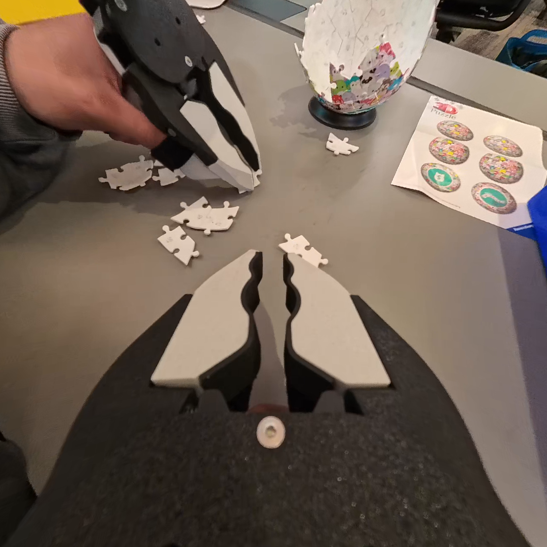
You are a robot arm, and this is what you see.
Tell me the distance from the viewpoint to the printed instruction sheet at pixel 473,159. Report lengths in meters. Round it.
about 0.27 meters
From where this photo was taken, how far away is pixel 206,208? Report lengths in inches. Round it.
about 9 inches
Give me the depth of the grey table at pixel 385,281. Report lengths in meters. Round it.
about 0.20 meters
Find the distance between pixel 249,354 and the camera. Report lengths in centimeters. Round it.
about 7 centimeters
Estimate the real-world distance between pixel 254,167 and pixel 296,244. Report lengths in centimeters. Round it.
about 10 centimeters
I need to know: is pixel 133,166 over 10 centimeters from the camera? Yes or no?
yes
